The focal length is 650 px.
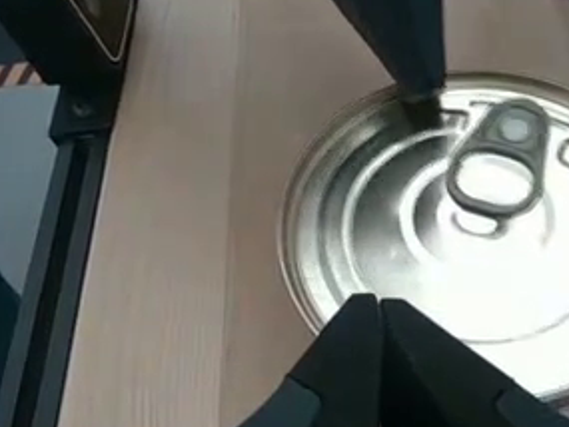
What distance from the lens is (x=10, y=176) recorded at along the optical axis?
4.411 ft

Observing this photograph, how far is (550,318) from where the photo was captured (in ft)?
0.399

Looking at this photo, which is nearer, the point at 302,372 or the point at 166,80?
the point at 302,372

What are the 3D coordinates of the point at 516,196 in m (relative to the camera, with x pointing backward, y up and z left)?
(-0.131, 0.003, -0.048)

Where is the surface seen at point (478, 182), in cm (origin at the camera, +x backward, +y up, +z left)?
(-13.5, 0.7, -4.1)

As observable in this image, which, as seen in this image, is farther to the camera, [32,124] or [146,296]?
[32,124]

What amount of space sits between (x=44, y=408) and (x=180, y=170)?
84mm

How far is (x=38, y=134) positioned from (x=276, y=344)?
134.4 cm

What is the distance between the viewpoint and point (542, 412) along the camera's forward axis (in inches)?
2.61

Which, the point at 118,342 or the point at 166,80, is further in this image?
the point at 166,80

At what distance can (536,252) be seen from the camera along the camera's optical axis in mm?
127

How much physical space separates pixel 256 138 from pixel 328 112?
26 millimetres

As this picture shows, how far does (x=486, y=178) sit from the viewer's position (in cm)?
13.5

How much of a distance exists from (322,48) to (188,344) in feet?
0.389

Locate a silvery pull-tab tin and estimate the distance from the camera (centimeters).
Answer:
[488, 236], 13.0 centimeters

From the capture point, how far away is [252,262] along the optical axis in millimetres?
194

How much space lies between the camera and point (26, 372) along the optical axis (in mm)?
189

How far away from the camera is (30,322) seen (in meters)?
0.199
